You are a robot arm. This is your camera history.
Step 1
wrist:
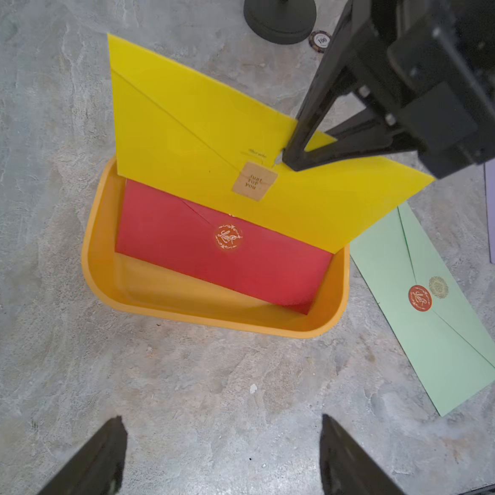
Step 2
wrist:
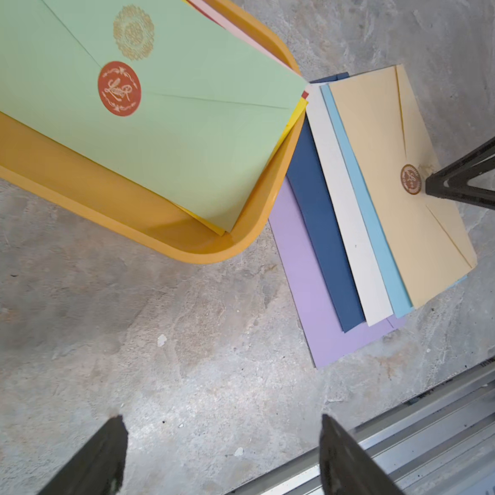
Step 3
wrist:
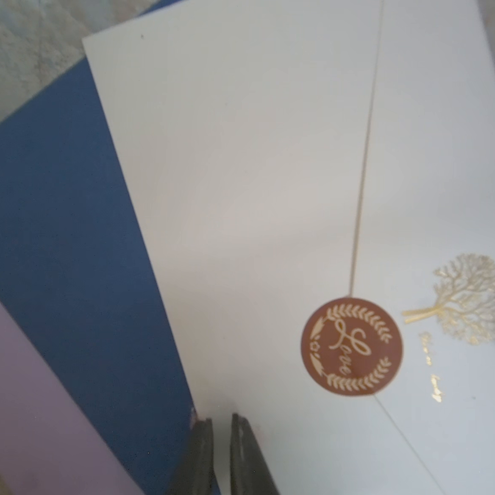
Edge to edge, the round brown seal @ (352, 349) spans 0.033 m.
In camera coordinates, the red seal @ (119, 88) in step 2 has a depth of 0.192 m.
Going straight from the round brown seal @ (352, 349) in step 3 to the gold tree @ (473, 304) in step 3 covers 0.042 m.
